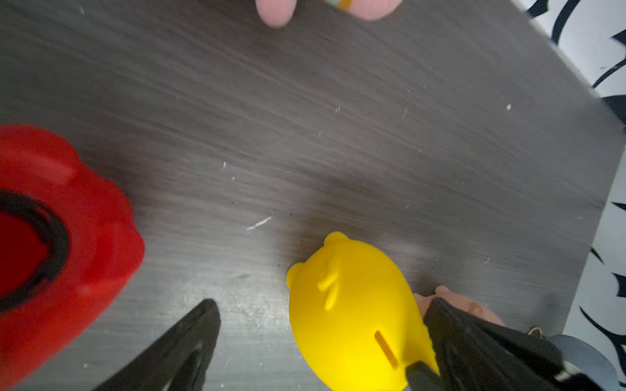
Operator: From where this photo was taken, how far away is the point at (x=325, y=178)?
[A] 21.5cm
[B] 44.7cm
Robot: A
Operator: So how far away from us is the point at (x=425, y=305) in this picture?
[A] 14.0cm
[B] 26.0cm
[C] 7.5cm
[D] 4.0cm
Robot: B
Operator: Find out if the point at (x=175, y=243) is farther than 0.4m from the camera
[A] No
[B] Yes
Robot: A
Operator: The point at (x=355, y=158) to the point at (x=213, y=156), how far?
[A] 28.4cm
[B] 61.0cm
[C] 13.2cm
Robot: C
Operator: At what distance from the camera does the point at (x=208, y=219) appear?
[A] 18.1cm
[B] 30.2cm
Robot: A
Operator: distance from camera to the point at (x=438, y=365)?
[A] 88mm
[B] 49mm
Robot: A
